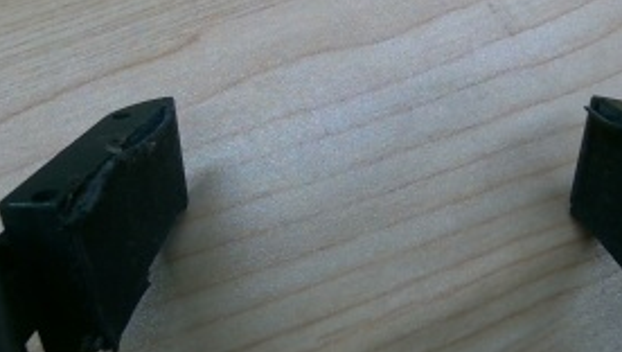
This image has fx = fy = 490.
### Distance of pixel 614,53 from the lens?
Depth: 0.109 m.

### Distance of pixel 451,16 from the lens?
Depth: 0.115 m.

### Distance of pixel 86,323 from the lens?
Depth: 0.068 m.

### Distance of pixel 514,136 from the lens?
Depth: 0.103 m.

